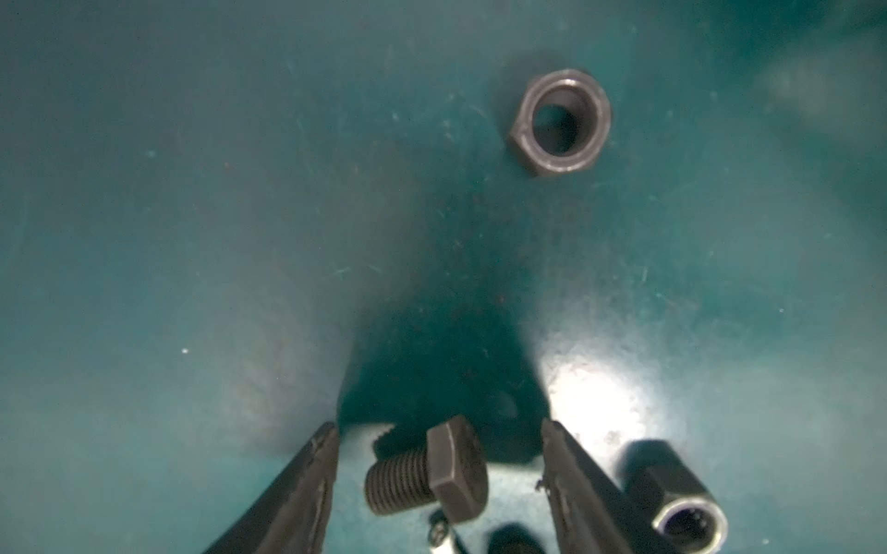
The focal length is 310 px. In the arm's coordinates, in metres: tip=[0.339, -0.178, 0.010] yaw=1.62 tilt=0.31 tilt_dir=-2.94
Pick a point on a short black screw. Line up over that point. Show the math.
Short black screw: at (431, 472)
Where the gripper would land: (437, 448)
Gap right in the picture ≈ -0.001 m
Gap up in the picture ≈ 0.005 m, after correcting for the viewing angle (in raw pixels, the point is below the landing spot)
Picture right, in the arm's axes = (cos(yaw), sin(yaw)) = (cos(1.62), sin(1.62)) = (-0.049, 0.999)
Picture up, in the arm's axes = (-sin(yaw), cos(yaw)) = (-0.999, -0.049)
Move = gap right · picture right + gap up · picture up = -0.001 · (-0.049, 0.999) + 0.005 · (-0.999, -0.049) = (-0.005, -0.001) m
New position = tip + move = (0.339, -0.178) + (-0.005, -0.001) = (0.334, -0.179) m
Distance to move = √((-0.005)² + (-0.001)²) = 0.005 m
Lined up before the move (within 0.02 m)? 0.005 < 0.02, so yes
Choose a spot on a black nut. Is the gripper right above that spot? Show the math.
Black nut: at (559, 127)
Where the gripper would land: (437, 448)
Gap right in the picture ≈ 0.032 m
Gap up in the picture ≈ 0.087 m
Picture right, in the arm's axes = (cos(yaw), sin(yaw)) = (cos(1.62), sin(1.62)) = (-0.049, 0.999)
Picture up, in the arm's axes = (-sin(yaw), cos(yaw)) = (-0.999, -0.049)
Move = gap right · picture right + gap up · picture up = 0.032 · (-0.049, 0.999) + 0.087 · (-0.999, -0.049) = (-0.088, 0.028) m
New position = tip + move = (0.339, -0.178) + (-0.088, 0.028) = (0.251, -0.150) m
Distance to move = √((-0.088)² + 0.028²) = 0.092 m
Lined up (within 0.02 m)? 0.092 ≥ 0.02, so no
